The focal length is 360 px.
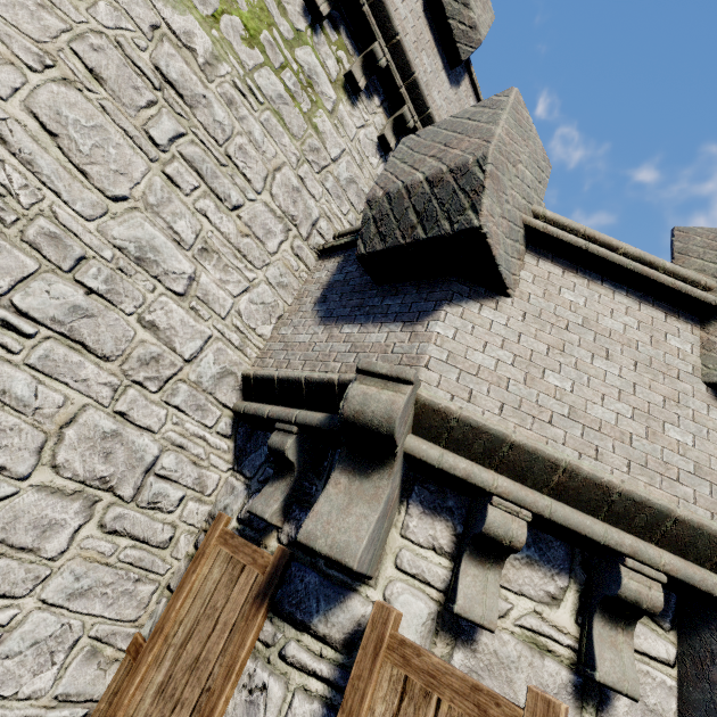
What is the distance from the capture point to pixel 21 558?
2.85 meters

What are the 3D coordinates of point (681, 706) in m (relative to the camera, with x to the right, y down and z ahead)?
(2.39, 2.57, 2.71)

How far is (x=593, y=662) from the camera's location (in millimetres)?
2581

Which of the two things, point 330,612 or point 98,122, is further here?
point 98,122

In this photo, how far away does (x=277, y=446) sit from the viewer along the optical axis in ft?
11.3

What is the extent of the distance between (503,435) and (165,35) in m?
4.95

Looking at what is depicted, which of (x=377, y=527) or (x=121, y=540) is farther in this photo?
(x=121, y=540)

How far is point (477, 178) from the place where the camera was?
3000 millimetres

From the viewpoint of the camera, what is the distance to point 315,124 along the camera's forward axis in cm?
512

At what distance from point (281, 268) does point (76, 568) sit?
364 centimetres

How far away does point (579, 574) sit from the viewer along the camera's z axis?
2.97 metres

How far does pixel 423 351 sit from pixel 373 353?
0.51 metres

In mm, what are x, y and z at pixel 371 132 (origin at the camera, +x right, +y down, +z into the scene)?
(217, -3771, 6049)

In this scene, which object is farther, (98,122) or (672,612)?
(98,122)

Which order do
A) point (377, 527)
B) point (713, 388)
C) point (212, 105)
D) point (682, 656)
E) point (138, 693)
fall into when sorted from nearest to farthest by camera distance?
point (377, 527) → point (682, 656) → point (138, 693) → point (713, 388) → point (212, 105)

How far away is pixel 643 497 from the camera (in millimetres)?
2775

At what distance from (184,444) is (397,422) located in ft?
8.02

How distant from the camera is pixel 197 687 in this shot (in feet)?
9.20

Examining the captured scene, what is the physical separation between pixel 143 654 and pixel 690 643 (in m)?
4.50

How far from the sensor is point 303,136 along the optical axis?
4952 millimetres

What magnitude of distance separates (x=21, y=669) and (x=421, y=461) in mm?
3525

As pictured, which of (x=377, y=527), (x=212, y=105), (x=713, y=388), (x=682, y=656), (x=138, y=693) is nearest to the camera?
(x=377, y=527)

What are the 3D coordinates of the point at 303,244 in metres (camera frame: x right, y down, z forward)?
(-0.75, -1.56, 4.96)
